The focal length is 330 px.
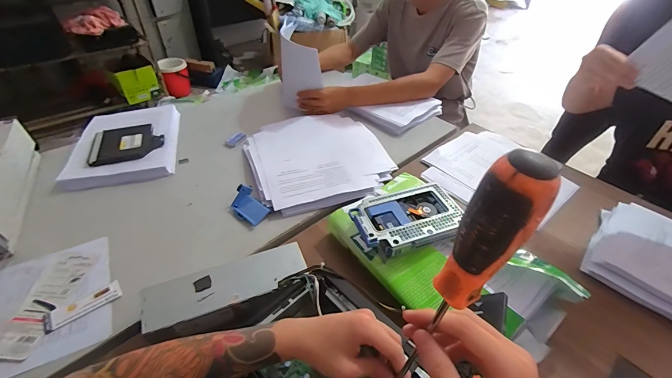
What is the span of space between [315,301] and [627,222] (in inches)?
25.57

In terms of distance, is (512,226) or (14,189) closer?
(512,226)

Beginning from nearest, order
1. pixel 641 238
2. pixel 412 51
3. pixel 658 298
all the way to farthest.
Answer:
1. pixel 658 298
2. pixel 641 238
3. pixel 412 51

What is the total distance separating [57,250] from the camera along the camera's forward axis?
25.80 inches

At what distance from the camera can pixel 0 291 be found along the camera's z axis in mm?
576

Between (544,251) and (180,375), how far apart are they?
2.187 ft

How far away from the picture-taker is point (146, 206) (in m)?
0.71

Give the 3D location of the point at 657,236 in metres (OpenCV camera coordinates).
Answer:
(0.603, 0.089, 0.610)

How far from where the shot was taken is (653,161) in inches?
31.51

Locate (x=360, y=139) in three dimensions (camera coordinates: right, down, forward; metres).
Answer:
(0.064, -0.129, 0.846)

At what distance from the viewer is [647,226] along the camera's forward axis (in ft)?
2.07

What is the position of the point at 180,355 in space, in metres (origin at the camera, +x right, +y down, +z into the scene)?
(-0.165, 0.177, 0.346)

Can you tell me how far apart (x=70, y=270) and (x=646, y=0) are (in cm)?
191.3

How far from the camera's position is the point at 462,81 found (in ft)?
3.92

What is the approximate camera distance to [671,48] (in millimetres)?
498

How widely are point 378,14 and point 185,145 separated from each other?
2.885ft

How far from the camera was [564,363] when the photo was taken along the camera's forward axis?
478 mm

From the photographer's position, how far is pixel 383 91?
38.14 inches

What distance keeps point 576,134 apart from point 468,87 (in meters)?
0.65

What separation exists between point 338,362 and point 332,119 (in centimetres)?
69.7

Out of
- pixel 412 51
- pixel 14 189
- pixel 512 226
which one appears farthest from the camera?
pixel 412 51

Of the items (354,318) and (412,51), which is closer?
(354,318)

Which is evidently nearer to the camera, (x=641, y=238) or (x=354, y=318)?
(x=354, y=318)
